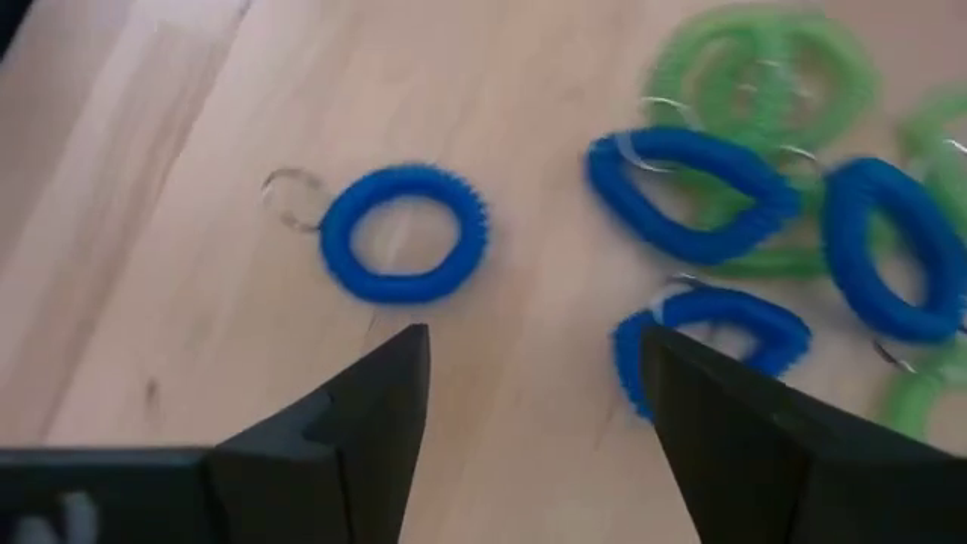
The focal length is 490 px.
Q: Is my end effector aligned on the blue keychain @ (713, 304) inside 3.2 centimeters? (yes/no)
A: No
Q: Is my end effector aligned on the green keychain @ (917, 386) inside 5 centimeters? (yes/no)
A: No
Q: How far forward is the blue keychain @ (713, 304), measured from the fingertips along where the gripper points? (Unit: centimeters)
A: Approximately 4.2 centimeters
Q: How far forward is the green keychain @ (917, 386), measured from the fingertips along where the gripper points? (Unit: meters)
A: Approximately 0.029 meters
